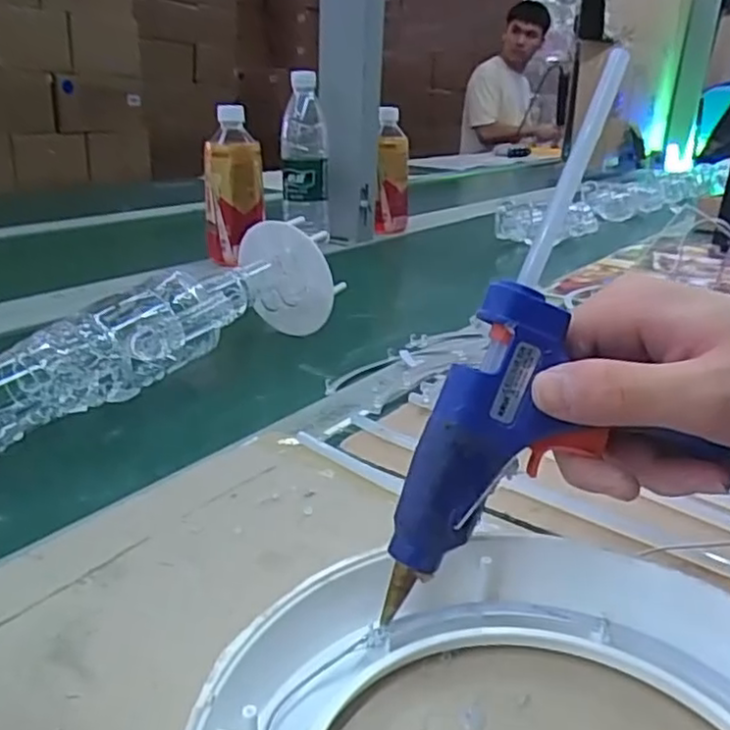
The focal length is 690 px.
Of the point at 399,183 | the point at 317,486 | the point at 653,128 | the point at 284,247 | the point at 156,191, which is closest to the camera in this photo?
the point at 317,486

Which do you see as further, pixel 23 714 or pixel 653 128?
pixel 653 128

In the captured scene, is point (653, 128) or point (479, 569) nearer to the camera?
point (479, 569)

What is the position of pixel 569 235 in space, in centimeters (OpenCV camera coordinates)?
(31.7, -20.0, 107.5)

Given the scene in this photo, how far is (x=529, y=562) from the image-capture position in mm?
283

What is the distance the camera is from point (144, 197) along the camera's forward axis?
1278 mm

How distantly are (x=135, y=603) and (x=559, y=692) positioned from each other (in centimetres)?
17.2

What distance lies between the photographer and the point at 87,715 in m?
0.239

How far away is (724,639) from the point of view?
0.833 ft

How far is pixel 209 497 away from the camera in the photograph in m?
0.366

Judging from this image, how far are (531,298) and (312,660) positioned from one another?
5.87 inches

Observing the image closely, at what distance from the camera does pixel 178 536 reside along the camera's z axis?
1.102ft

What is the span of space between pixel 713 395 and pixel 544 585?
10.7cm

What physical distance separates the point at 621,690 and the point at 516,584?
52 mm

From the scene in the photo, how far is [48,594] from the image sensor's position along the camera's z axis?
0.966 ft

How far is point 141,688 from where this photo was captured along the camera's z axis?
25.0 centimetres

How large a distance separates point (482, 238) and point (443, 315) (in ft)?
0.506

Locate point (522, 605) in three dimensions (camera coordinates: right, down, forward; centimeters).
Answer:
(6.3, 9.7, 27.9)

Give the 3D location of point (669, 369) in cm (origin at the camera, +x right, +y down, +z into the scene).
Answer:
(10.0, 0.1, 22.8)

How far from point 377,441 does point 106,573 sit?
0.180 metres

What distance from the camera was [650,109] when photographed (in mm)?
2388

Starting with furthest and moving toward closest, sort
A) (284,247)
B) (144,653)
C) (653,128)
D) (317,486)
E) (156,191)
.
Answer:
(653,128) > (156,191) > (284,247) > (317,486) > (144,653)

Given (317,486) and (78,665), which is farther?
(317,486)
